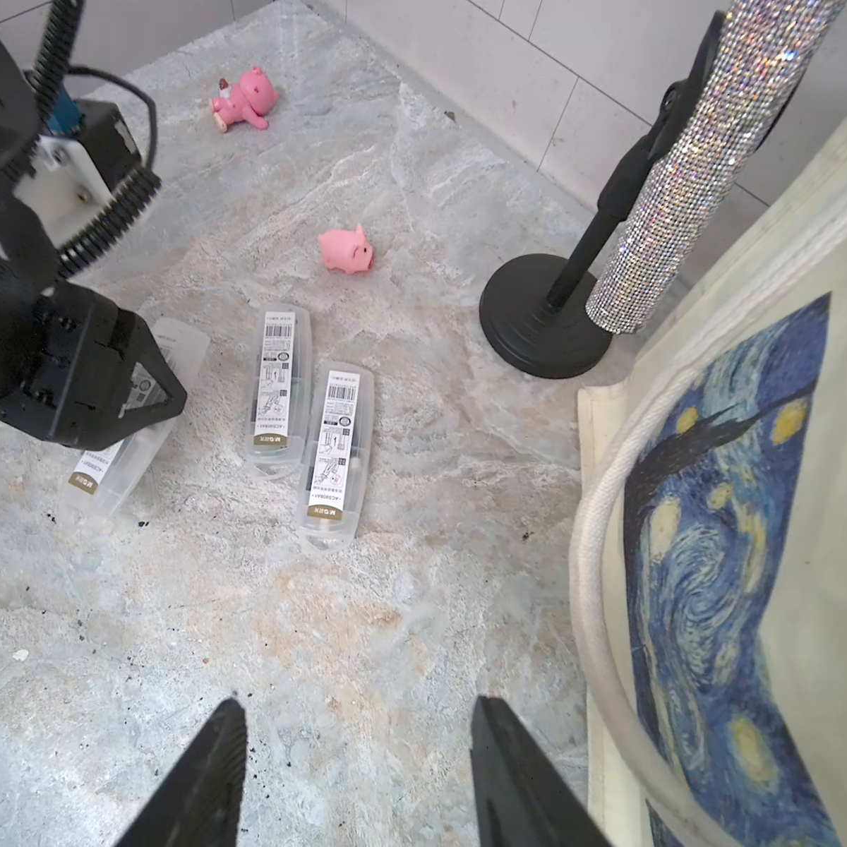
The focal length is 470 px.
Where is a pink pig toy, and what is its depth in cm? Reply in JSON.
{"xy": [251, 98], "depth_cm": 49.2}
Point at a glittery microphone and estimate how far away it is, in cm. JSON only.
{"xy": [773, 30], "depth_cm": 19.0}
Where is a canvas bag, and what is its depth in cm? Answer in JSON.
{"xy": [816, 557], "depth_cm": 14.0}
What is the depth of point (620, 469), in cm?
21.2
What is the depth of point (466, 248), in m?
0.456
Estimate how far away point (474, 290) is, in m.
0.436
